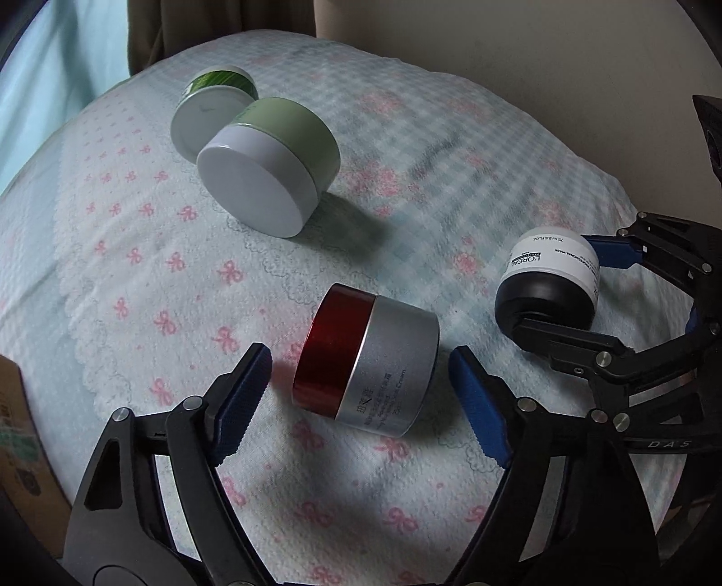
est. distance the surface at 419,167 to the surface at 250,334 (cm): 15.1
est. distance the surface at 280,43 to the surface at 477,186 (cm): 40.6
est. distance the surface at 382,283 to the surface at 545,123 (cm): 48.3
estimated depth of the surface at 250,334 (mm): 122
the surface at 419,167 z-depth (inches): 7.1
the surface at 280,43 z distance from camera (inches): 12.6
